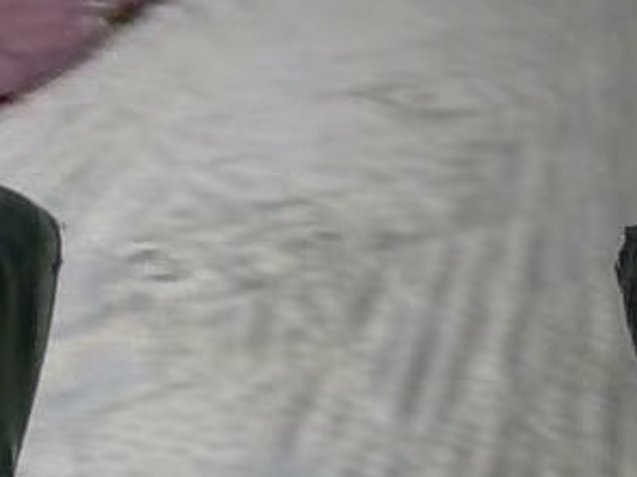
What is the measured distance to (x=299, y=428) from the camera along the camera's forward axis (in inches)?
22.61

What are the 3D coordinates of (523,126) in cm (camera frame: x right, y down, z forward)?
(21.7, -11.9, 94.1)

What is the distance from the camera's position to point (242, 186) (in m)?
0.809

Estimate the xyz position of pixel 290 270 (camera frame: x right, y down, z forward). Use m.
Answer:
(-0.023, 0.026, 0.712)

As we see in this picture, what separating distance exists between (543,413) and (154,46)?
2.224 feet

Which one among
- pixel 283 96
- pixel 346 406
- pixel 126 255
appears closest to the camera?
pixel 346 406

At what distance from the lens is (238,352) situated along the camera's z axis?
0.629 meters

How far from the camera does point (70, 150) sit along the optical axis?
847 mm

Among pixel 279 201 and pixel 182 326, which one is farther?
pixel 279 201

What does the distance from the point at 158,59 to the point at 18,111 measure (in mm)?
195

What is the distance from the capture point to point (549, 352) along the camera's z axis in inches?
25.74

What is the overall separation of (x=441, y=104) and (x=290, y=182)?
9.36 inches

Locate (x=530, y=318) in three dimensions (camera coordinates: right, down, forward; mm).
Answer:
(160, 61, 682)

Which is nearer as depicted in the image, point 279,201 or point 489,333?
point 489,333

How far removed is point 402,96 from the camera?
98.3 centimetres

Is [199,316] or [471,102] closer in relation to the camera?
[199,316]

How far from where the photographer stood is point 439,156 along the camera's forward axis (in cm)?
87.9

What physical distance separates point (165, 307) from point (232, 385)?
96mm

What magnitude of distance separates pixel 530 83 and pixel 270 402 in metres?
0.594

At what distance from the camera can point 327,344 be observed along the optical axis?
642mm

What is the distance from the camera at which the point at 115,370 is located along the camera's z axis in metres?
0.606

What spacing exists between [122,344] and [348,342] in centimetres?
16.4

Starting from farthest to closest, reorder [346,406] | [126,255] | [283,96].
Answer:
[283,96] → [126,255] → [346,406]
